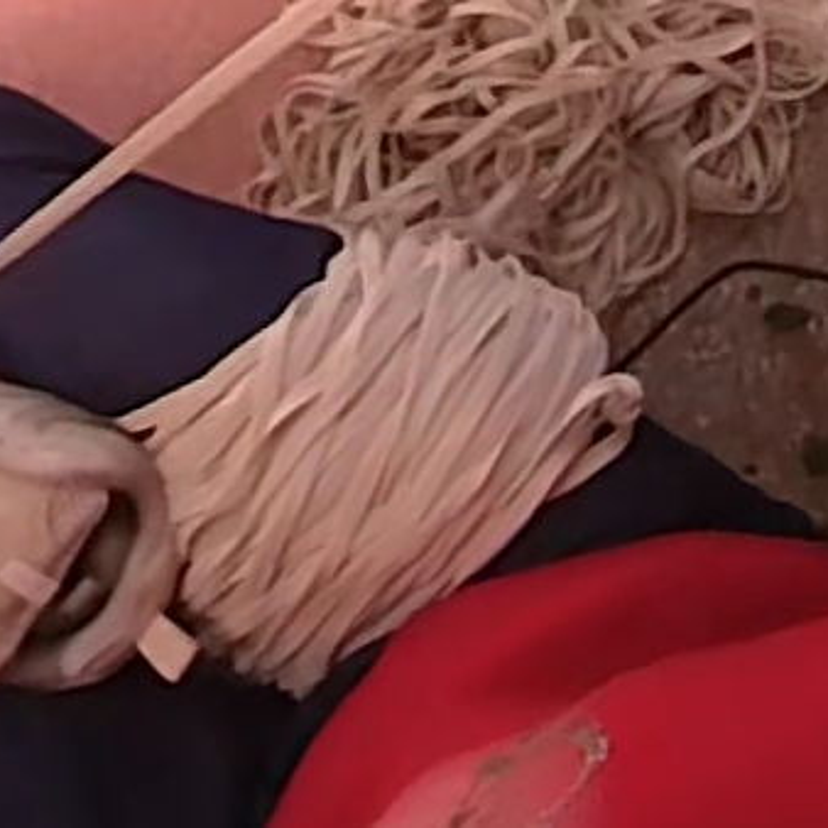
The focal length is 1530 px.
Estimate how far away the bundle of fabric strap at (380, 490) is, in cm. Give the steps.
Edges: (186, 613), (581, 299)
Real span: about 19.2 cm
Span in the image = sqrt((581 - 186)^2 + (613 - 299)^2) = 505 px
Depth = focal length * real span / span in the image = 1530 * 19.2 / 505 = 58.2 cm
